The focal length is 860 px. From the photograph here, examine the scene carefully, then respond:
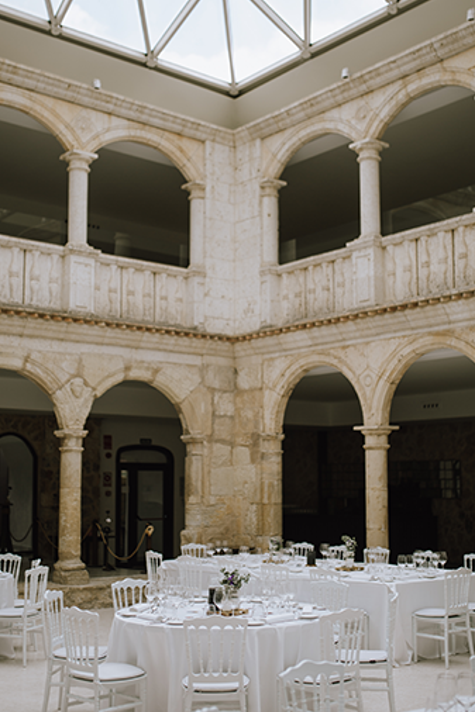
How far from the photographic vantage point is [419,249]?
32.7 feet

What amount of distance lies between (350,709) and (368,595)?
1680mm

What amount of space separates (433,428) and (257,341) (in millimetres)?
5157

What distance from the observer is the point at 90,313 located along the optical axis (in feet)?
35.7

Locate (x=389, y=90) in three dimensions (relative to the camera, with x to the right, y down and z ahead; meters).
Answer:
(1.88, -3.29, 10.44)

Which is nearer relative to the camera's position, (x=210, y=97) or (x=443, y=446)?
(x=210, y=97)

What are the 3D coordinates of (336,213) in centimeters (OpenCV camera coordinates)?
(174, -253, 1502)

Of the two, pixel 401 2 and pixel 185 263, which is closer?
pixel 401 2

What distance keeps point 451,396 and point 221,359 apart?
435cm

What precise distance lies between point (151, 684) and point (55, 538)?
931cm

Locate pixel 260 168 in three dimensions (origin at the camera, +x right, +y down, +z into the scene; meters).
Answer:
(0.32, -2.69, 12.18)

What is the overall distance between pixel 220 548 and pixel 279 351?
270 centimetres

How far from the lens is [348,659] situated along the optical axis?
218 inches

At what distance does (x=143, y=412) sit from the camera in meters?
14.0

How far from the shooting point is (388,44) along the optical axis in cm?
1032

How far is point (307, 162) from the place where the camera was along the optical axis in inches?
498

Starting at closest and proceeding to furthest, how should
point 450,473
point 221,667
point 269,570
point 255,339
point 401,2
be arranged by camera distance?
point 221,667
point 269,570
point 401,2
point 255,339
point 450,473

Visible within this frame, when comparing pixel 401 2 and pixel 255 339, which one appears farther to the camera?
pixel 255 339

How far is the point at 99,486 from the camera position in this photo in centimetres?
1498

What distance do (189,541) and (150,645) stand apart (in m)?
6.15

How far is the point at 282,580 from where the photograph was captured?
7.65 meters

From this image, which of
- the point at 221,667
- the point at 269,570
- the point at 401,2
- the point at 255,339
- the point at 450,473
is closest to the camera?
the point at 221,667

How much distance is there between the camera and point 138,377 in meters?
11.4
